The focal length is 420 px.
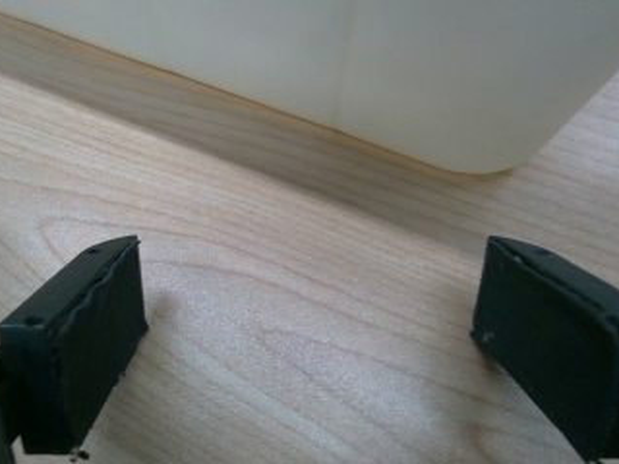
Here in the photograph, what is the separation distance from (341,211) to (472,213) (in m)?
0.04

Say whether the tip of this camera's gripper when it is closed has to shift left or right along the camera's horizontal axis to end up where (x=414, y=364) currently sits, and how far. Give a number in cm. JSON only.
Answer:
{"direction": "right", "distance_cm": 2.5}

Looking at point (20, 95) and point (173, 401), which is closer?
point (173, 401)

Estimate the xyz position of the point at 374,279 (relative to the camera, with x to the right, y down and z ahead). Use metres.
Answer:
(0.016, 0.012, 0.108)

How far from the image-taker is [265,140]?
128 mm

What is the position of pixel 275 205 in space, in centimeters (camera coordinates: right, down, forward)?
(-1.0, -0.7, 11.7)

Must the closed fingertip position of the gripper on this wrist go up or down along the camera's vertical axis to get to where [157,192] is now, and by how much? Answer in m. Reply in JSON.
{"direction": "up", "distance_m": 0.018}

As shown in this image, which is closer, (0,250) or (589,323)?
(589,323)

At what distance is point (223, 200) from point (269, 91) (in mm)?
34

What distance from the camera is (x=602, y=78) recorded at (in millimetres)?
89

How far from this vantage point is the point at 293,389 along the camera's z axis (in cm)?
9.4

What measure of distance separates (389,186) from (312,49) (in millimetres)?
44

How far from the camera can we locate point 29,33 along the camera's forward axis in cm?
14.6

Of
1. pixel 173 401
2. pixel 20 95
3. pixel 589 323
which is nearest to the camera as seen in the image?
pixel 589 323

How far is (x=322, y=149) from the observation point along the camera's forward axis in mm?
127

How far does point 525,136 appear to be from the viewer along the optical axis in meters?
0.10

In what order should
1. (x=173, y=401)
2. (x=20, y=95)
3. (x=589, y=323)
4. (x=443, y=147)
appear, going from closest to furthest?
(x=589, y=323) → (x=173, y=401) → (x=443, y=147) → (x=20, y=95)

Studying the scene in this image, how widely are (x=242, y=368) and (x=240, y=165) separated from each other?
0.06 metres

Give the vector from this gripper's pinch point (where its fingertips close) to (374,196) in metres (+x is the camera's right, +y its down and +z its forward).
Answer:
(0.019, -0.017, 0.008)

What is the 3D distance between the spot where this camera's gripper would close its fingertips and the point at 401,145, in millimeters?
40

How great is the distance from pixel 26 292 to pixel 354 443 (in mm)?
87

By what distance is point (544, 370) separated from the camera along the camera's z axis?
2.86 inches

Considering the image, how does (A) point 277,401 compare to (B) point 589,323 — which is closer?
(B) point 589,323

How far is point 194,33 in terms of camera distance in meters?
0.11

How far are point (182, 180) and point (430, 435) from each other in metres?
0.09

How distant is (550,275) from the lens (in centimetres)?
7.2

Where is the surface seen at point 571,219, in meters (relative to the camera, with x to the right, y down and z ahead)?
(0.071, -0.003, 0.121)
